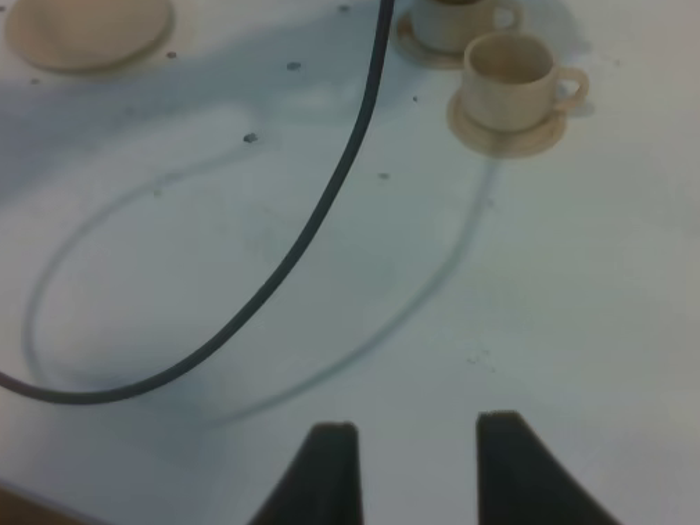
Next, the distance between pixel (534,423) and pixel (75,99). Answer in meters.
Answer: Around 0.340 metres, point to point.
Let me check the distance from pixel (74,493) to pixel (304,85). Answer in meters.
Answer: About 0.280 metres, straight-line.
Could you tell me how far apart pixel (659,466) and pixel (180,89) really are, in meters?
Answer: About 0.352 metres, straight-line.
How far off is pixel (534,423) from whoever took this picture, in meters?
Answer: Looks like 0.385 metres.
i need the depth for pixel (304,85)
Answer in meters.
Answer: Looks like 0.534 metres.
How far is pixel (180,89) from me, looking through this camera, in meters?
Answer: It's about 0.533 metres away.
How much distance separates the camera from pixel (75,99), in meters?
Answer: 0.530 metres from the camera.
